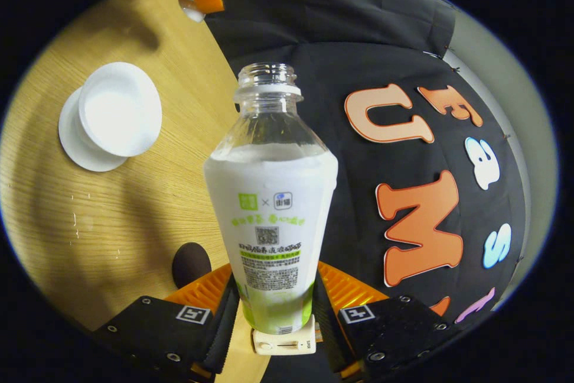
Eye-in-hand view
(1) Give your best guess for how wide the bottle located at [270, 165] is.
Solution: approx. 5.4 centimetres
(2) How far does the camera sit from the bottle located at [270, 165]?
Solution: approx. 6.5 centimetres
